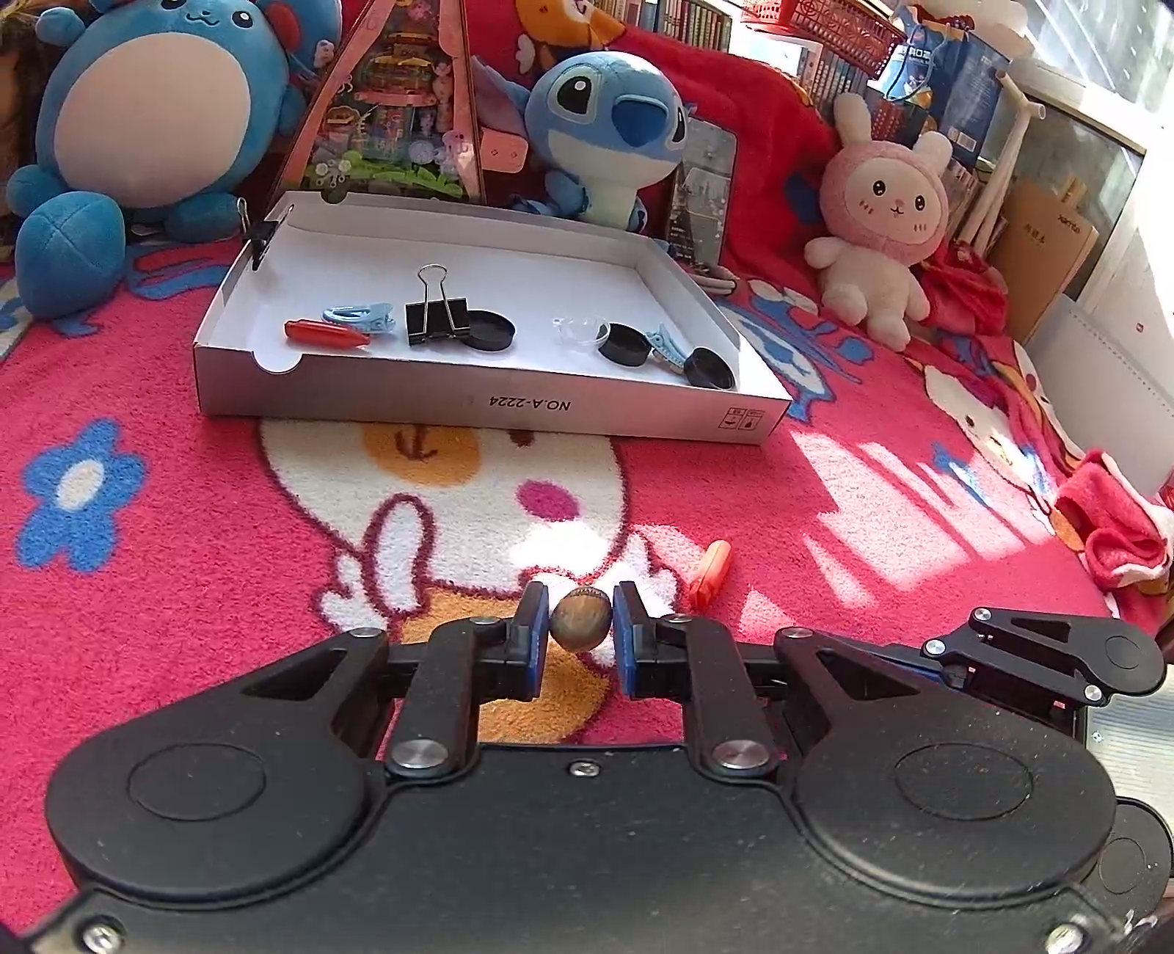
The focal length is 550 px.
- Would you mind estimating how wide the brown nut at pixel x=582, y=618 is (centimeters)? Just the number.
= 1.8
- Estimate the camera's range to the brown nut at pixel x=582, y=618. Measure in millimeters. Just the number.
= 140
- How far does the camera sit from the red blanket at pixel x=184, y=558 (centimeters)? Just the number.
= 15.0
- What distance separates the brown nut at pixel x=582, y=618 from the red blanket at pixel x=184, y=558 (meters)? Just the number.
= 0.138
